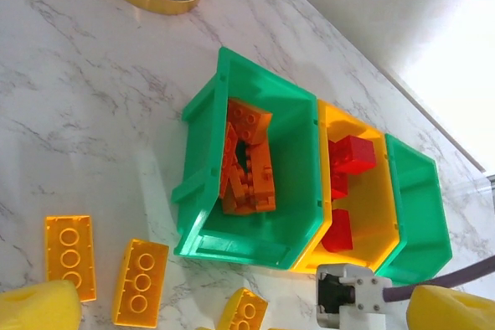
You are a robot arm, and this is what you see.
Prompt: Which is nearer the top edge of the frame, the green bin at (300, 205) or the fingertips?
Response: the green bin at (300, 205)

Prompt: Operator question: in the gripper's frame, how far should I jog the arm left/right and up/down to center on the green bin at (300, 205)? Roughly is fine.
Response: 57 millimetres right and 94 millimetres down

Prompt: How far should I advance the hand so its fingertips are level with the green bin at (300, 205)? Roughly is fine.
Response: 203 millimetres

